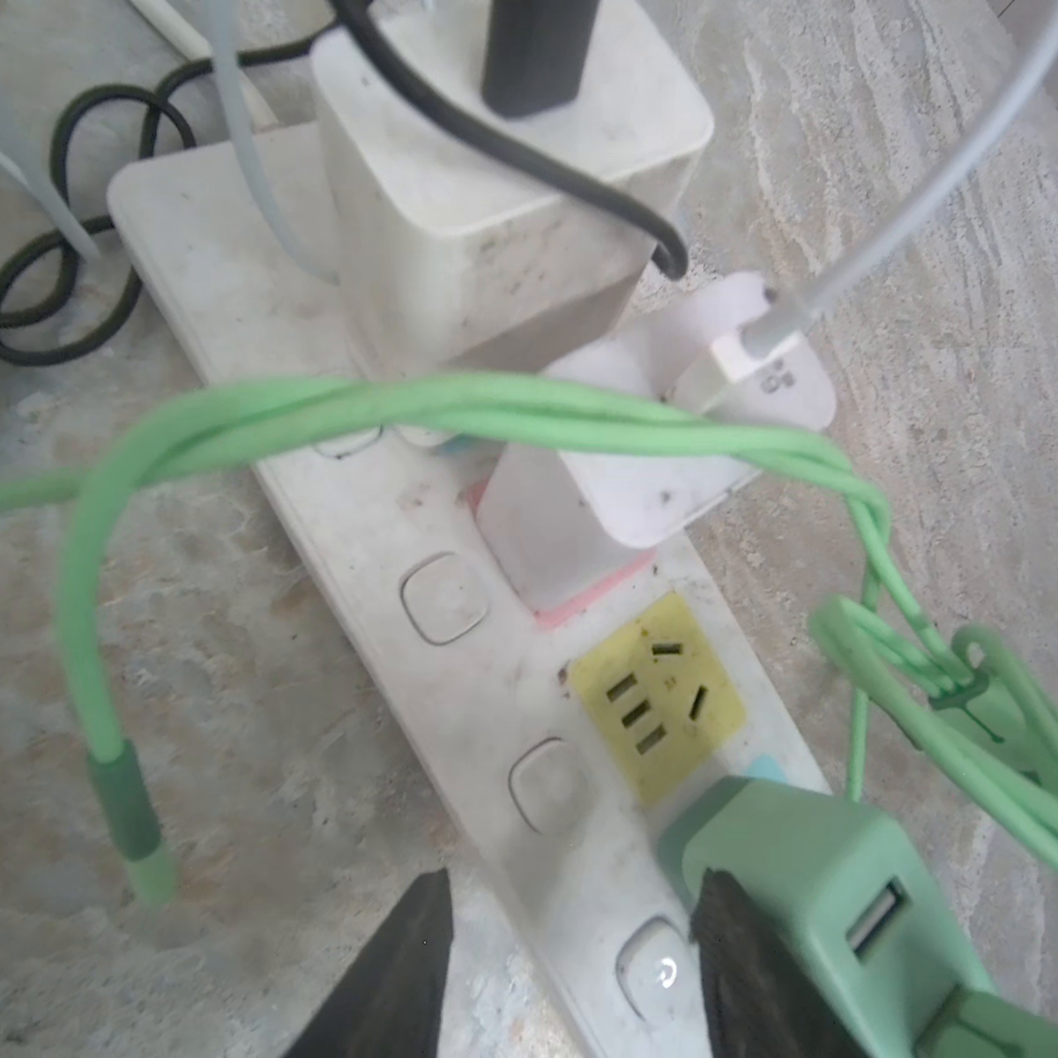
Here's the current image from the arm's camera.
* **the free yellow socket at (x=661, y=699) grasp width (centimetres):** 3.3
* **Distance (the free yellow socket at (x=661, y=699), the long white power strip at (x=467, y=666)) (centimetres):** 4.5
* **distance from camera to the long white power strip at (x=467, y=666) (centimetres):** 12.2
